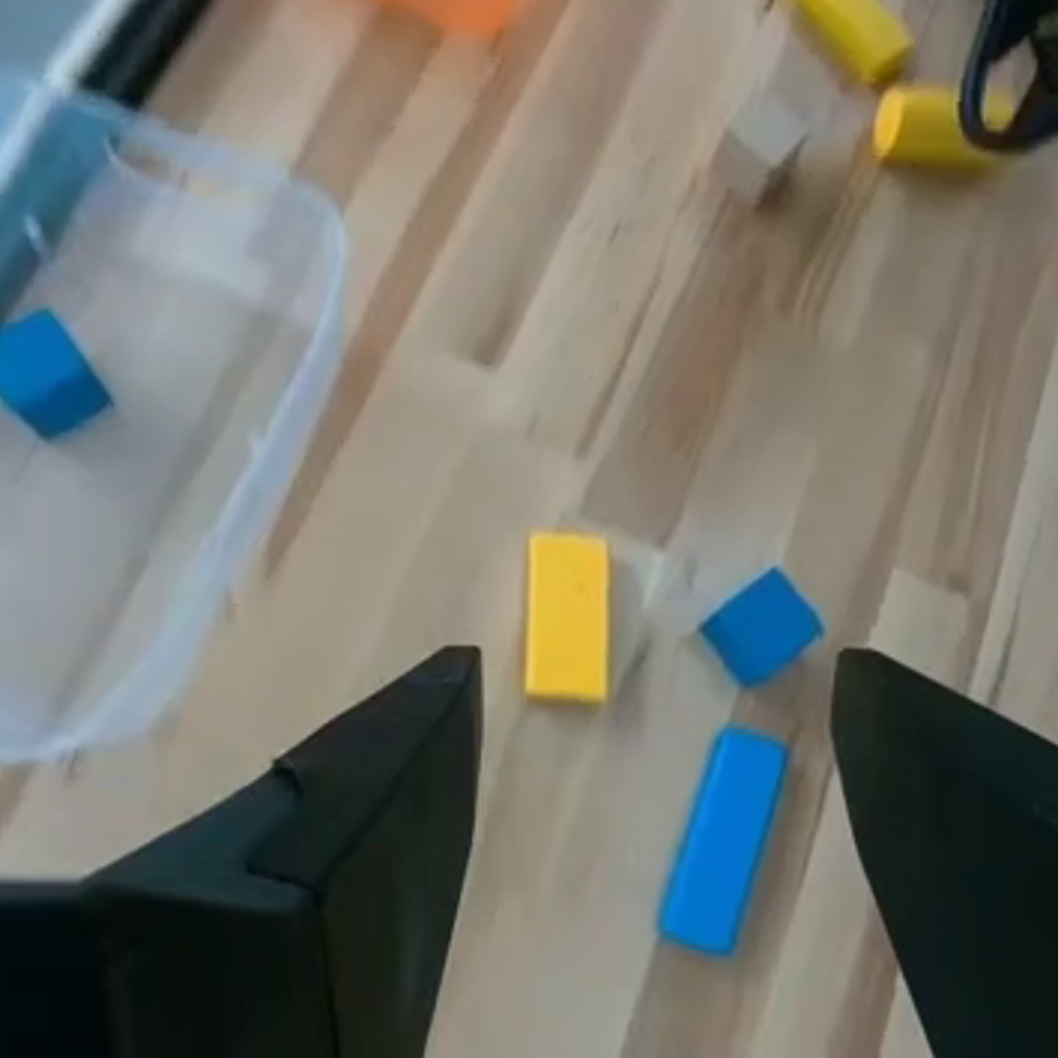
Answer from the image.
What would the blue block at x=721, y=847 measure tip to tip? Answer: about 0.08 meters
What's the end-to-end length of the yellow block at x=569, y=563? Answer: about 0.06 meters
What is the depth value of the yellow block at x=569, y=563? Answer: about 0.36 meters
